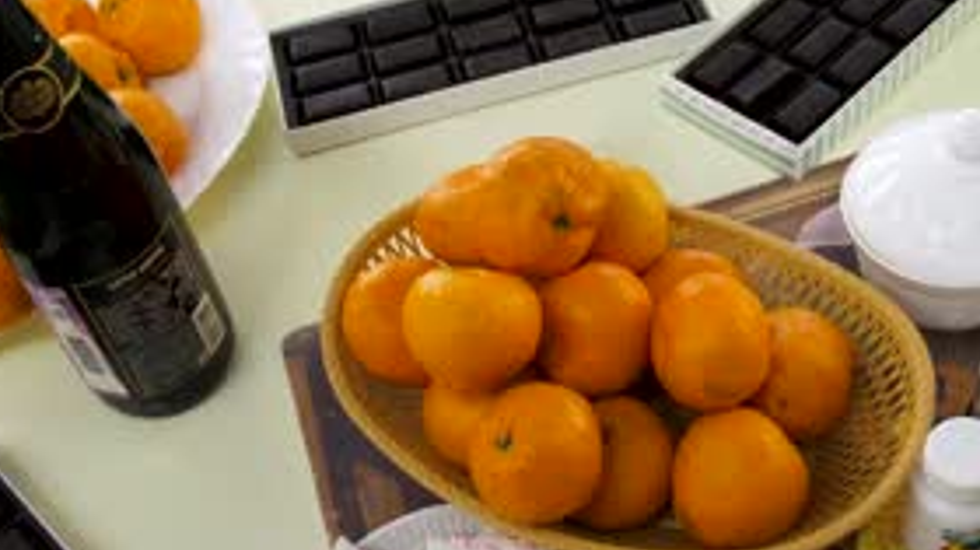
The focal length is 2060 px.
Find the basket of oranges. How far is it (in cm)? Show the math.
Location: (624, 369)
Edge pixels: (330, 292), (918, 446)
Size in the image = sqrt((918 - 330)^2 + (446 - 292)^2) = 608 px
Actual size ≈ 27.7 cm
Distance from the camera = focal length * actual size / size in the image = 2060 * 27.7 / 608 = 93.9 cm
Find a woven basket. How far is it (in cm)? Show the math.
Location: (775, 278)
Edge pixels: (334, 383), (929, 411)
Size in the image = sqrt((929 - 334)^2 + (411 - 383)^2) = 596 px
Actual size ≈ 27.8 cm
Distance from the camera = focal length * actual size / size in the image = 2060 * 27.8 / 596 = 96.1 cm
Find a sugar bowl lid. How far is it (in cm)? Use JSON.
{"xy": [957, 201], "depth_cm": 99.1}
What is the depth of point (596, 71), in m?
1.171
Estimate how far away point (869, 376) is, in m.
0.975
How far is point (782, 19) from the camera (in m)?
1.139
